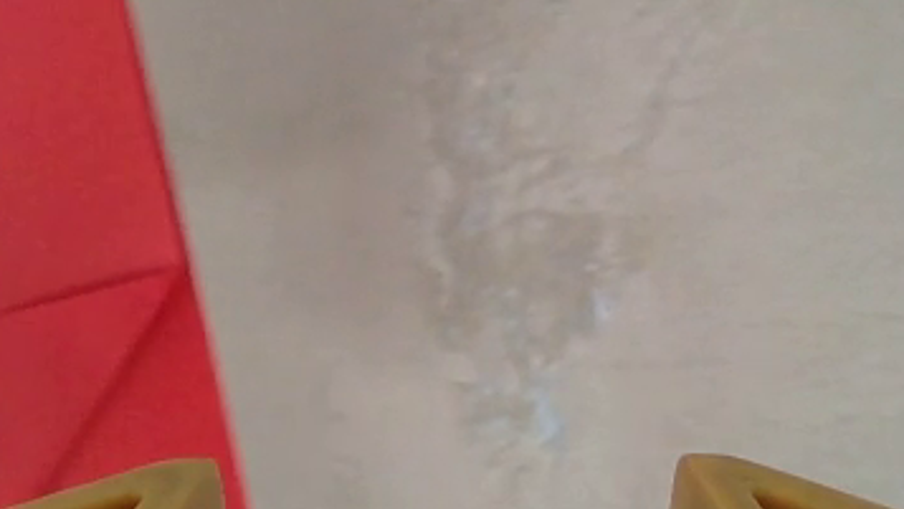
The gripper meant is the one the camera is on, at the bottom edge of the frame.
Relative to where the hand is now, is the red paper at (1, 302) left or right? Left
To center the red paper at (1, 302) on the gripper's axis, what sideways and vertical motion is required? Left by 12.0 centimeters, down by 8.4 centimeters
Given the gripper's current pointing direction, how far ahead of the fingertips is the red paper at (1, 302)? ~14.7 centimeters
